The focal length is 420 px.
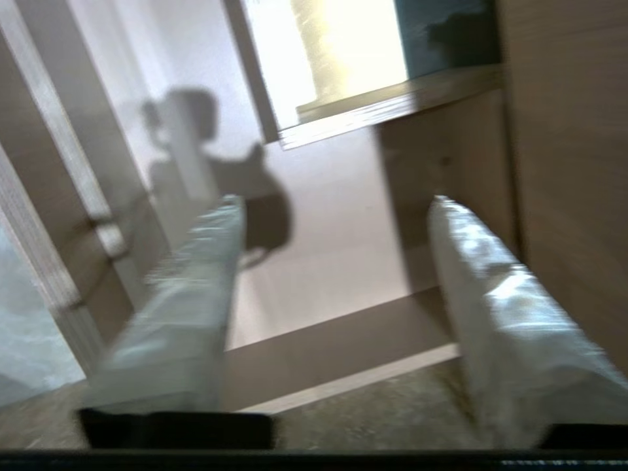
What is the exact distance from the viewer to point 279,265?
1.800 ft

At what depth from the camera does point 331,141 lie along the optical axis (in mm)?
509

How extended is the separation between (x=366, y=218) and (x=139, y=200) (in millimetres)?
273

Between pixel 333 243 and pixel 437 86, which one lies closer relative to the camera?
pixel 437 86

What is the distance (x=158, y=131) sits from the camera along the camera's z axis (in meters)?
0.477

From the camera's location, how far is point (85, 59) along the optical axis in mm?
431

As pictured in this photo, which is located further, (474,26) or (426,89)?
(474,26)

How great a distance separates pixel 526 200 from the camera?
1.155ft

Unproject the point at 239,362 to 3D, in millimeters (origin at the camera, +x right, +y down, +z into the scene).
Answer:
(-97, 164, 547)

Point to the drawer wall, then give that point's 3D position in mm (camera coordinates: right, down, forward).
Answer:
[342, 353], at (33, 141, 508)

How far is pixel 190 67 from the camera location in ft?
1.512

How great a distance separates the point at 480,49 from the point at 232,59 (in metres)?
0.315

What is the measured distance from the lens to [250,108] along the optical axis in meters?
0.483

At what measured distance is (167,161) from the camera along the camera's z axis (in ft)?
1.601

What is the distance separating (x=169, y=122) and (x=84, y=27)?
123mm

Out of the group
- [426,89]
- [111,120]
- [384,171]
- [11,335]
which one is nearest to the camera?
[426,89]

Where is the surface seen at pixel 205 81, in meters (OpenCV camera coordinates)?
(-0.122, -0.171, 0.468)

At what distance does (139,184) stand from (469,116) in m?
0.368
